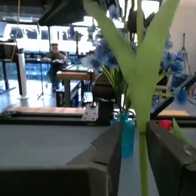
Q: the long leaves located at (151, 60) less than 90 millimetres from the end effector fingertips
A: Yes.
